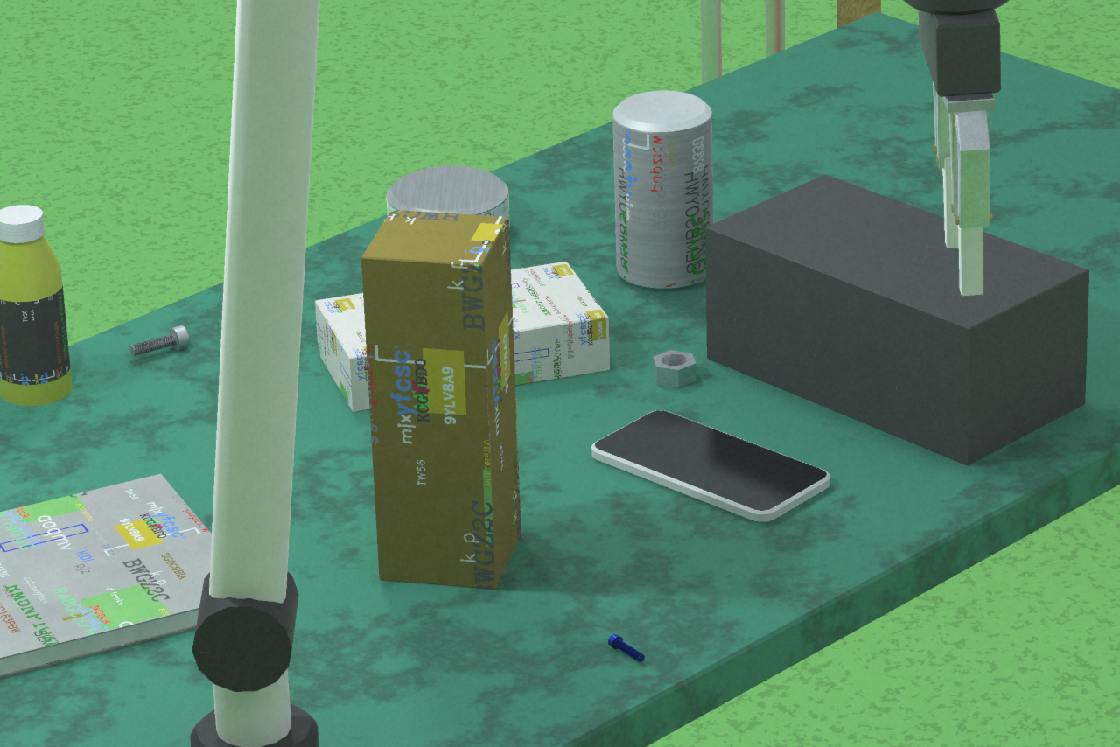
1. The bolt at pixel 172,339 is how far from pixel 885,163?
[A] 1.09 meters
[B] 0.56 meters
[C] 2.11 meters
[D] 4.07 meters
B
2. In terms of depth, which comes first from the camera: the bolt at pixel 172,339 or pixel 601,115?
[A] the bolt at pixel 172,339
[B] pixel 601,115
A
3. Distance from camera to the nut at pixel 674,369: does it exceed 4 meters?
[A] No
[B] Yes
A
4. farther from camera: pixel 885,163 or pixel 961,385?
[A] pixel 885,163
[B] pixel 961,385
A
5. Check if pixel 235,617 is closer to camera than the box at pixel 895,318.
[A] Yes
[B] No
A
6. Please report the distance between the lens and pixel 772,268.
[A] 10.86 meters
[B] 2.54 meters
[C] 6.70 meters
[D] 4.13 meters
B
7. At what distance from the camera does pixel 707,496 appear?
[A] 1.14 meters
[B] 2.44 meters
B
